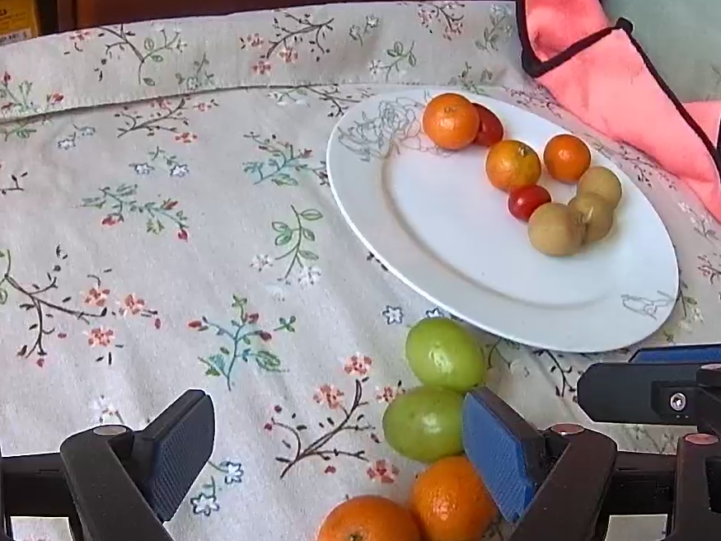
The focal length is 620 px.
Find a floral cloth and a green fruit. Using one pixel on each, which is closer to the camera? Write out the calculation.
Floral cloth: at (72, 228), depth ≈ 25.7 cm
Green fruit: at (442, 355), depth ≈ 22.7 cm
Compare the depths: 22.7 < 25.7
Answer: green fruit
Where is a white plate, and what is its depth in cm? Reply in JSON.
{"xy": [419, 206], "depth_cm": 30.9}
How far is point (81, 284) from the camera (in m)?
0.242
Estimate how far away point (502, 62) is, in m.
0.438
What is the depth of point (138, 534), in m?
0.069
